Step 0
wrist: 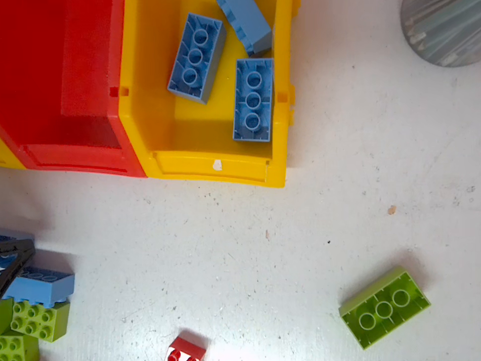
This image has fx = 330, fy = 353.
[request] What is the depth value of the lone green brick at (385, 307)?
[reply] ~10.4 inches
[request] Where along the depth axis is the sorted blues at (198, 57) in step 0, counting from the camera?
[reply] ~11.8 inches
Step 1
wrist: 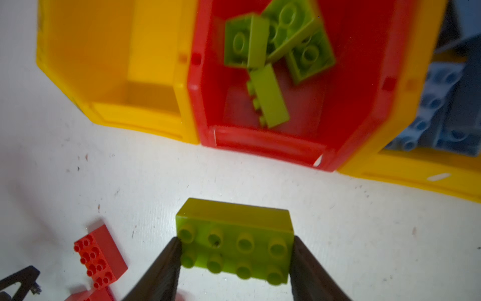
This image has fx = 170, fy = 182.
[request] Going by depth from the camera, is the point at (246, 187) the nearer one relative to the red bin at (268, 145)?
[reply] no
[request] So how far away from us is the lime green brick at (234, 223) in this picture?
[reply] ~3.0 inches
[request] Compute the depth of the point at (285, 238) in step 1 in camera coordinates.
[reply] ~2.9 inches
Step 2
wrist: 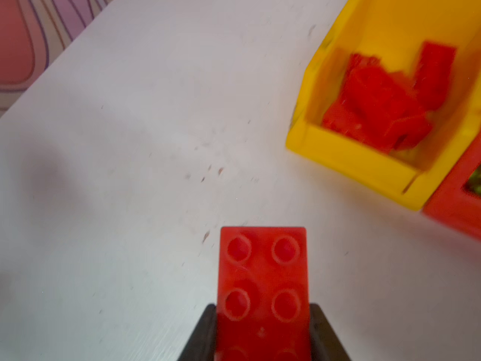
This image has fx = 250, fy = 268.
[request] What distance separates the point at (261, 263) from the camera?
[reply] ~3.4 inches
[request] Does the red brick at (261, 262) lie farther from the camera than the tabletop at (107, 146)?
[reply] no
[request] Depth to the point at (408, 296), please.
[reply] ~7.7 inches
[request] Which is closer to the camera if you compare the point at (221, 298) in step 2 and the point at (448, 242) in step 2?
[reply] the point at (221, 298) in step 2
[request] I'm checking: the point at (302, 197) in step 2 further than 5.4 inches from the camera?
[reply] yes
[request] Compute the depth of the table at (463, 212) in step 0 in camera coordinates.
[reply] ~10.6 inches
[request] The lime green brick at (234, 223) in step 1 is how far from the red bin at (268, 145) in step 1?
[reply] ~3.2 inches
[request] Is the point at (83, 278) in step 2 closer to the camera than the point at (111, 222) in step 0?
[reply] yes
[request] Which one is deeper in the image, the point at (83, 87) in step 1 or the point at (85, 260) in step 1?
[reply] the point at (85, 260) in step 1
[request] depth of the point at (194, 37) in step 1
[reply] ~4.2 inches
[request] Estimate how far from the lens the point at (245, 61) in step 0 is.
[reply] ~10.9 inches
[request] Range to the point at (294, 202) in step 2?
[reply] ~9.4 inches
